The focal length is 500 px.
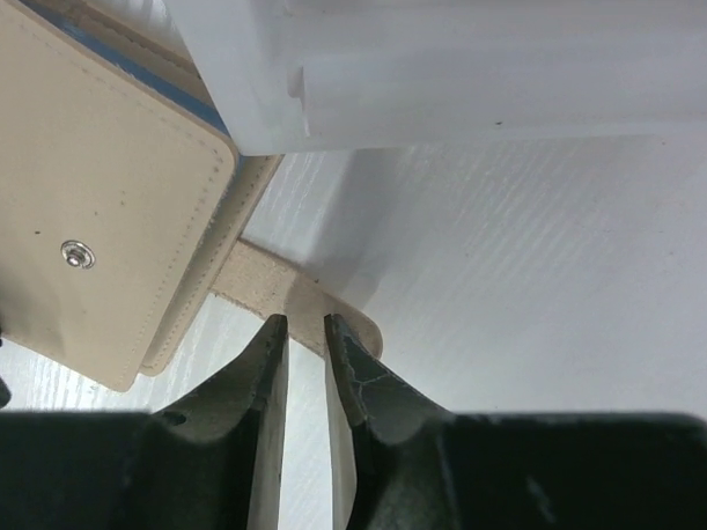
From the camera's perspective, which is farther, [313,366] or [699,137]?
[313,366]

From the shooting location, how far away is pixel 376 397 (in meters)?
0.085

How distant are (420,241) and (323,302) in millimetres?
37

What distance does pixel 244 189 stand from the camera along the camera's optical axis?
14.2 centimetres

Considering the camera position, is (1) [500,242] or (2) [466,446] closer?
(2) [466,446]

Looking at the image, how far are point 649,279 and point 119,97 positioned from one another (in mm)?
165

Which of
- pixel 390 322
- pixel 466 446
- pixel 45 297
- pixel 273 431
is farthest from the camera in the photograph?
pixel 390 322

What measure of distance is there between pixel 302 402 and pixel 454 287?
0.235 feet

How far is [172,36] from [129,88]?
2.6 centimetres

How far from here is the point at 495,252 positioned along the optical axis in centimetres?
16.1

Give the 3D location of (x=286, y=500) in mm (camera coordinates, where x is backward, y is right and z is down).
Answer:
(-217, -30, 103)

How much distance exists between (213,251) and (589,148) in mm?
112

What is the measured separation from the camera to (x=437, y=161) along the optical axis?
0.473 feet

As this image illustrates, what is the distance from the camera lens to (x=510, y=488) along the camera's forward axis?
0.032 m

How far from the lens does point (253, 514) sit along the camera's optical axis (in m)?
0.065

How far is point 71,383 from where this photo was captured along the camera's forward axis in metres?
0.176

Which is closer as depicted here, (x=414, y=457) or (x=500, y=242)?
(x=414, y=457)

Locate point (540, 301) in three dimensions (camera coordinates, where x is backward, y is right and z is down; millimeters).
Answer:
(-171, 61, 12)

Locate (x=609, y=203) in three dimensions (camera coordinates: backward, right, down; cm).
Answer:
(-15.4, 7.5, -1.8)

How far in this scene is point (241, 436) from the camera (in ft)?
0.197

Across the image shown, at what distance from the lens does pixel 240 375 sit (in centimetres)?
9.4

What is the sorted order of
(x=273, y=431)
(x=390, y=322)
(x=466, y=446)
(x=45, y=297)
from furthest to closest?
(x=390, y=322)
(x=45, y=297)
(x=273, y=431)
(x=466, y=446)

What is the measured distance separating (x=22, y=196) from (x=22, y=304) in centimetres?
3.8
